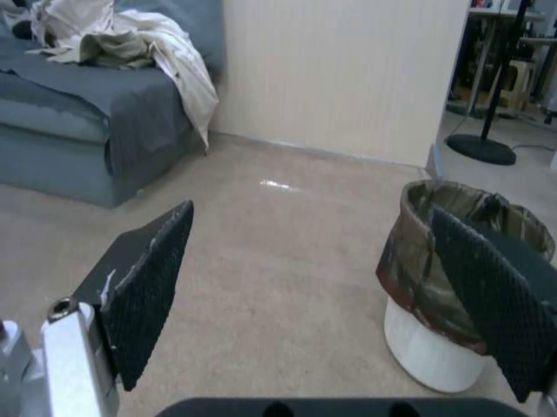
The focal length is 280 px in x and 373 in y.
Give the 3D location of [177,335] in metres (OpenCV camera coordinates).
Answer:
(-0.196, 0.178, 0.543)

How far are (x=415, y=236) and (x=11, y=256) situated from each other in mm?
870

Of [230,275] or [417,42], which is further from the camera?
[417,42]

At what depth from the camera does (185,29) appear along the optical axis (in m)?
1.227

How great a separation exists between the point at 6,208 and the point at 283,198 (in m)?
0.829

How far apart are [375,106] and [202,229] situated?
100.1cm

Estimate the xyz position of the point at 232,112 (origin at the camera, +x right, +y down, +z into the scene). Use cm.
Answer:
(-24.6, -39.4, 149.2)

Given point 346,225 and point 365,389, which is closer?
point 365,389

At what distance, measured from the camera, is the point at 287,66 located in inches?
54.70

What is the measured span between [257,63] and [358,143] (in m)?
0.594

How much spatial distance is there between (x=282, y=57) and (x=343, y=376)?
1.173 metres

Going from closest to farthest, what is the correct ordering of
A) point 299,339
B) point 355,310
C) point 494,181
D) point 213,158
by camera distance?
point 299,339 < point 355,310 < point 213,158 < point 494,181

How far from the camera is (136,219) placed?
2.745 feet

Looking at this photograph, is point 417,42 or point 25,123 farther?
point 417,42

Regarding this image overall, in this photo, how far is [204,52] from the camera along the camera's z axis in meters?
1.275

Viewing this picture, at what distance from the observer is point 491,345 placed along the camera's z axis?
8.4cm

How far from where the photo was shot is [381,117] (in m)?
1.414

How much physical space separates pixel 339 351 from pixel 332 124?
105.5 centimetres

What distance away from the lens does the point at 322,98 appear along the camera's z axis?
141.8 centimetres

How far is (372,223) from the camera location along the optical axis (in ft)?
3.285

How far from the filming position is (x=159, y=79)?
100.7 centimetres

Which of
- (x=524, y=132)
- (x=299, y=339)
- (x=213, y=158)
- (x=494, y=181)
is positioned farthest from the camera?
(x=524, y=132)

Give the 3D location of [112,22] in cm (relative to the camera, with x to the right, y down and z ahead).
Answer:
(-66.9, -57.3, 112.4)
